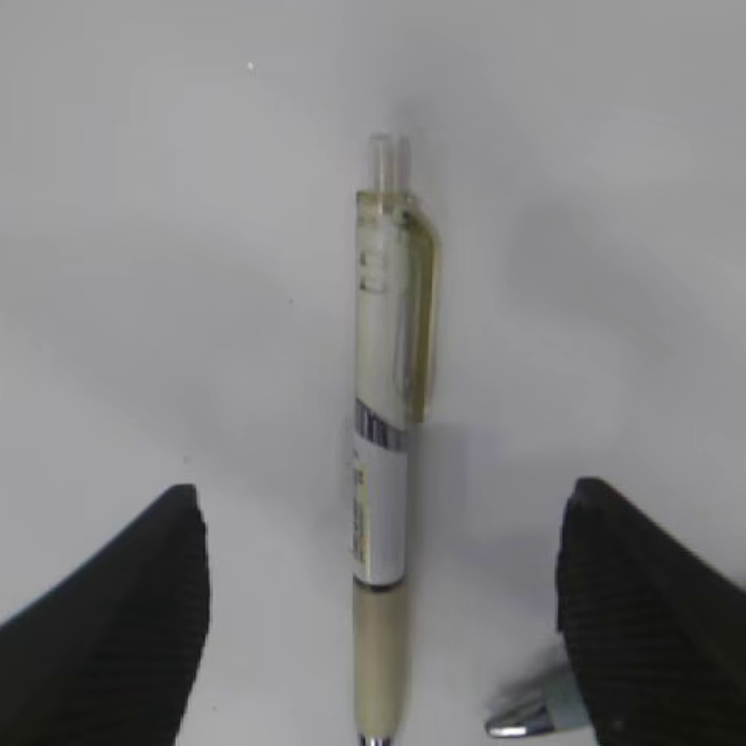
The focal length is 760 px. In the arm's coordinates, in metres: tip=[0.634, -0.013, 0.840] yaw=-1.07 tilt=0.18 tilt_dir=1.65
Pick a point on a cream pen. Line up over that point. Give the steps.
Cream pen: pixel (387, 465)
Going straight down, the gripper lands at: (405, 399)
Gap right in the image ≈ -0.003 m
Gap up in the image ≈ -0.014 m
Image right, in the arm's axes = (cos(yaw), sin(yaw)) = (cos(-1.07), sin(-1.07)) = (0.480, -0.877)
Image up, in the arm's axes = (-sin(yaw), cos(yaw)) = (0.877, 0.480)
Move = gap right × image right + gap up × image up = -0.003 × (0.480, -0.877) + (-0.014) × (0.877, 0.480) = (-0.014, -0.004) m
Target = tip + move = (0.634, -0.013) + (-0.014, -0.004) = (0.620, -0.017) m
Distance to move = √((-0.014)² + (-0.004)²) = 0.015 m
Lined up before moving (within 0.02 m)? 0.015 < 0.02, so yes
